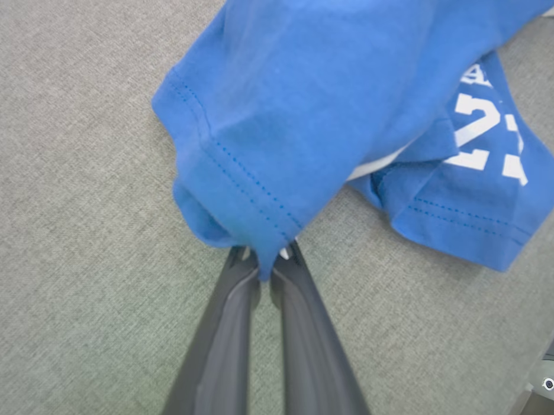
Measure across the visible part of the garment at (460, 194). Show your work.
True span ≈ 6.8 cm
Endpoints: (413, 240), (528, 129)
Span in pixels = √((528 - 413)² + (240 - 129)²) = 160 px
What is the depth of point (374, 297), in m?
0.126
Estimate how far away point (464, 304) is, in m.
0.129
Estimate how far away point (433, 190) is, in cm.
11.7
